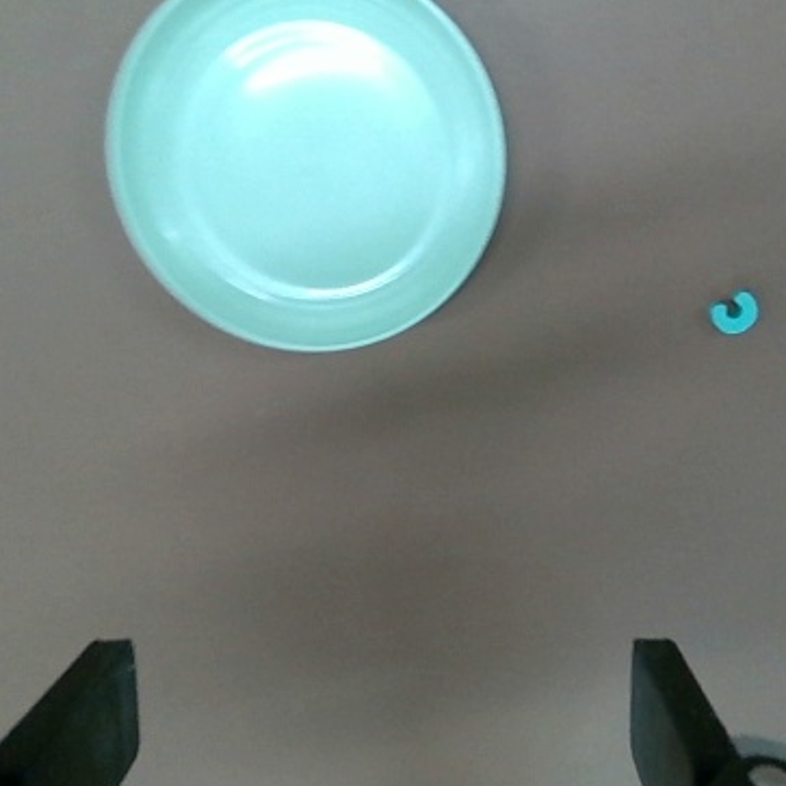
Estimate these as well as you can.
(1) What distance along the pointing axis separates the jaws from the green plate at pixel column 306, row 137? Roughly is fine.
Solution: The remaining forward travel before the fingers are even with the green plate at pixel column 306, row 137 is 11 in.
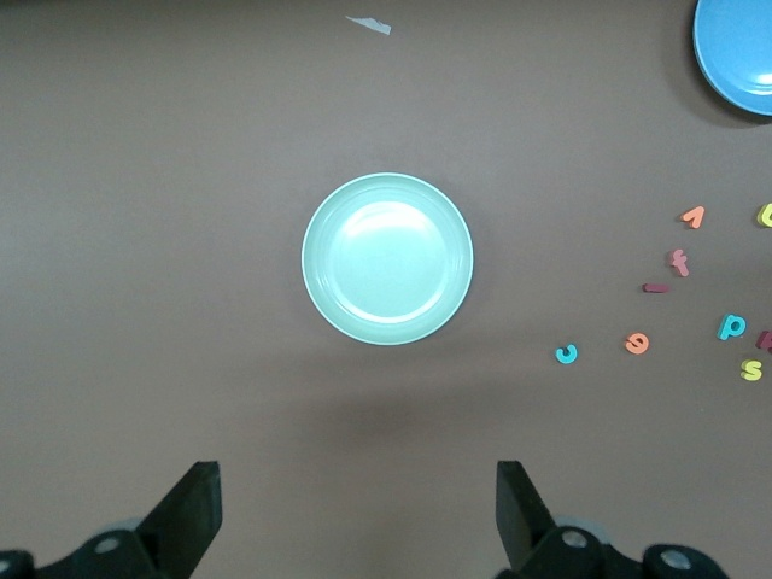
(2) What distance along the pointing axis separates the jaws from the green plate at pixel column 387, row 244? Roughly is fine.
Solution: The remaining forward travel before the fingers are even with the green plate at pixel column 387, row 244 is 16 in.
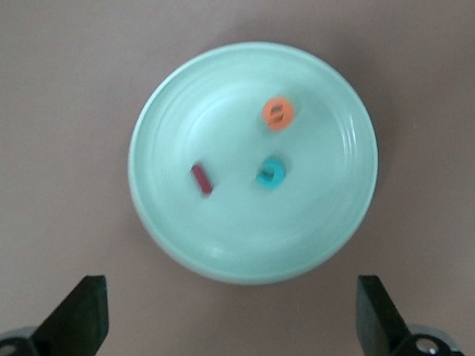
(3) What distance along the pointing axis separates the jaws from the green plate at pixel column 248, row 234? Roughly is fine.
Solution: The remaining forward travel before the fingers are even with the green plate at pixel column 248, row 234 is 8 in.
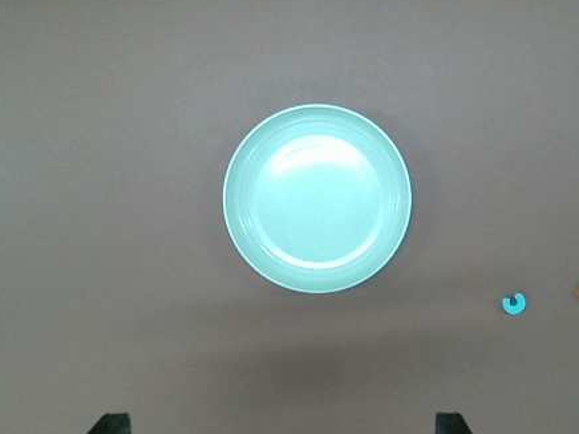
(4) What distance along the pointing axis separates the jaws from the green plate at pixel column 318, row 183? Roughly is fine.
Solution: The remaining forward travel before the fingers are even with the green plate at pixel column 318, row 183 is 16 in.
